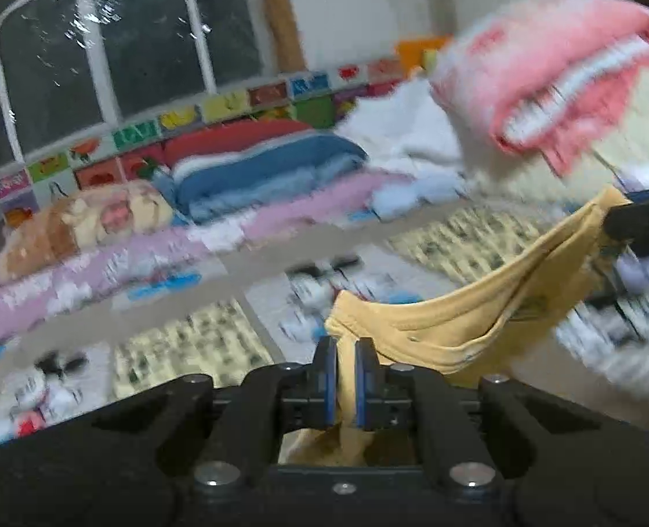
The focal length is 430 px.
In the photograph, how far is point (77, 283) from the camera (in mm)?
1004

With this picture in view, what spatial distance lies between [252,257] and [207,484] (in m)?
0.968

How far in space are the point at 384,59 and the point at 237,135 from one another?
2.357 ft

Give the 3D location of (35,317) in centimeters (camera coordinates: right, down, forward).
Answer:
(-76.0, 14.9, 94.7)

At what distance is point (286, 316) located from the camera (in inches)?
28.64

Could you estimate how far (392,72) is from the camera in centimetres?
165.9

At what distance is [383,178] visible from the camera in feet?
3.852

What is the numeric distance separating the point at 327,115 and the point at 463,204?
81.4cm

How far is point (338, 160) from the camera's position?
1.231m

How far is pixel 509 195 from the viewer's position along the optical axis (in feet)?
3.139

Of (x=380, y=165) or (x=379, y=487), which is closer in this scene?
(x=379, y=487)

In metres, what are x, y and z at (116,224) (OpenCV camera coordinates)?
(-0.575, -0.103, 1.098)

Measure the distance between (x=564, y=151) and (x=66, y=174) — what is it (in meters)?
1.516

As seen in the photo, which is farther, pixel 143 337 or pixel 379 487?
pixel 143 337

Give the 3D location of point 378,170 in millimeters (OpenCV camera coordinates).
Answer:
(154, -267, 1219)

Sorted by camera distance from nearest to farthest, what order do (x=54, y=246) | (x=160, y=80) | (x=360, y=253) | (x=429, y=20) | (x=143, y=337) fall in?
(x=143, y=337) → (x=360, y=253) → (x=54, y=246) → (x=160, y=80) → (x=429, y=20)

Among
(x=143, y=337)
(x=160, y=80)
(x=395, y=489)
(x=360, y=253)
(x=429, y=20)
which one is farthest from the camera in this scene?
(x=429, y=20)

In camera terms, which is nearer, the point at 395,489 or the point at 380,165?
the point at 395,489

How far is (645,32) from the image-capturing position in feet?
2.347

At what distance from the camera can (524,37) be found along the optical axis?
83.2 centimetres

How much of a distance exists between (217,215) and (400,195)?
1.582ft

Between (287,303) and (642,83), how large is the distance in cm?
91.3

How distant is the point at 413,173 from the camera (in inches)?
45.52
